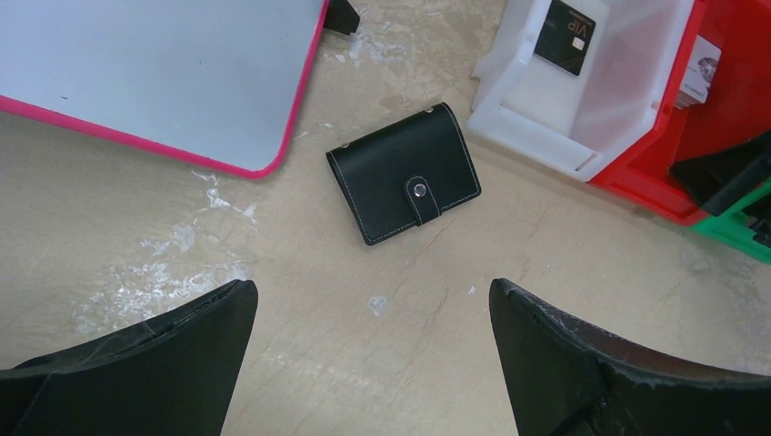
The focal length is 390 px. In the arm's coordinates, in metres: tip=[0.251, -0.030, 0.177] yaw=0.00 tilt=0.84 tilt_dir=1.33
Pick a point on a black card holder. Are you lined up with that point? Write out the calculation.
Black card holder: at (403, 170)
Where the gripper would land if lowered vertically: (326, 249)
Gap right in the image ≈ 0.056 m
Gap up in the image ≈ 0.062 m
Image right, in the arm's axes = (cos(yaw), sin(yaw)) = (cos(0.00), sin(0.00)) = (1.000, 0.000)
Image up, in the arm's axes = (-sin(yaw), cos(yaw)) = (0.000, 1.000)
Move = gap right × image right + gap up × image up = 0.056 × (1.000, 0.000) + 0.062 × (0.000, 1.000) = (0.056, 0.062) m
Target = tip + move = (0.251, -0.030) + (0.056, 0.062) = (0.307, 0.032) m
Length of the move = √(0.056² + 0.062²) = 0.084 m
Lined up (within 0.02 m)? 0.084 ≥ 0.02, so no
